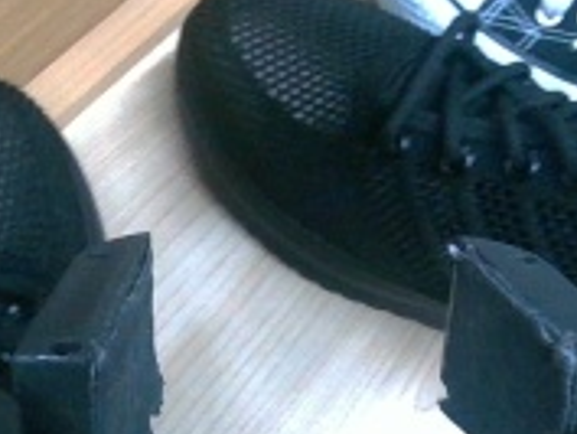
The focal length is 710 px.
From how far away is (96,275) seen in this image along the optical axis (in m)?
0.10

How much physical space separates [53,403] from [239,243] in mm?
199

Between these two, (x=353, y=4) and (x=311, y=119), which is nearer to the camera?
(x=311, y=119)

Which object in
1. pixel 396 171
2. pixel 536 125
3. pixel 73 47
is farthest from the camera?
pixel 73 47

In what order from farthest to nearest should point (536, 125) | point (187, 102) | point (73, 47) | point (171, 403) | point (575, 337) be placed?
point (73, 47) > point (187, 102) > point (171, 403) > point (536, 125) > point (575, 337)

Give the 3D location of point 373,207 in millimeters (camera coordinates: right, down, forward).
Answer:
(26, -3, 226)

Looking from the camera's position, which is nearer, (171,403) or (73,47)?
(171,403)

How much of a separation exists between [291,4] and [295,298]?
0.10m

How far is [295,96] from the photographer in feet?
0.78

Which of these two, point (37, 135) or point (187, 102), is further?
point (187, 102)

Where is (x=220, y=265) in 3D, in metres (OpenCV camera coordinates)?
(-0.026, 0.019, 0.267)

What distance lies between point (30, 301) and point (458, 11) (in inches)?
7.83

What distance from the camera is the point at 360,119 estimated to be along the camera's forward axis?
22.5cm

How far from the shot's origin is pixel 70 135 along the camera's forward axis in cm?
28.4

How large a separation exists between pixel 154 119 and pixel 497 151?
14.6cm

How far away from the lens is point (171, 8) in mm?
309

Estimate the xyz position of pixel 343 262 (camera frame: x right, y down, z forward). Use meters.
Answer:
(0.019, 0.016, 0.249)

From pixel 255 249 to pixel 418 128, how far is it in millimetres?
86

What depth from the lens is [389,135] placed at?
21.0cm

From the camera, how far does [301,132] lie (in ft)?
0.77

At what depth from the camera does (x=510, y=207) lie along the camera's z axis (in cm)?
20.1

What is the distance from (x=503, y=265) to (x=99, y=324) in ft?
0.18

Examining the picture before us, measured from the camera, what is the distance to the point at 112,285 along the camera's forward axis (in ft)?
0.30
